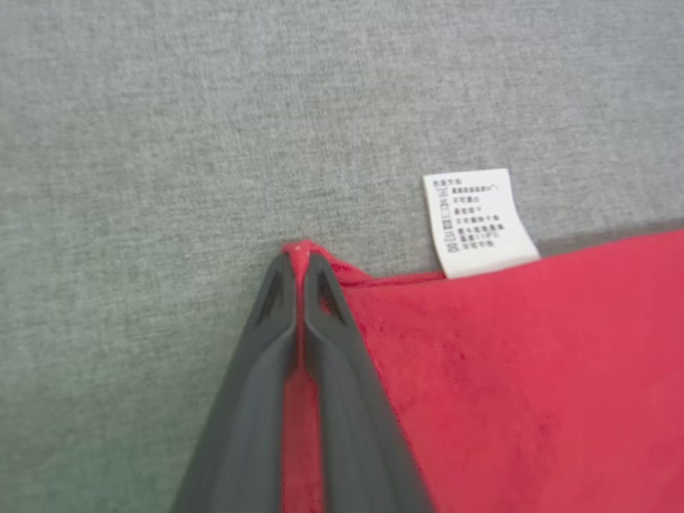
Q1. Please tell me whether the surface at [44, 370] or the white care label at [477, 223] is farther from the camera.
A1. The white care label at [477, 223].

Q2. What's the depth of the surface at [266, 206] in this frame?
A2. 9.7 cm.

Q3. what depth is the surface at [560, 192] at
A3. 11.7 cm.

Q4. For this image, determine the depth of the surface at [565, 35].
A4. 12.4 cm.

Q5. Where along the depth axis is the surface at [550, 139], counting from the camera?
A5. 11.8 cm.

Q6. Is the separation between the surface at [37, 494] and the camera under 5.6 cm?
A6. No.

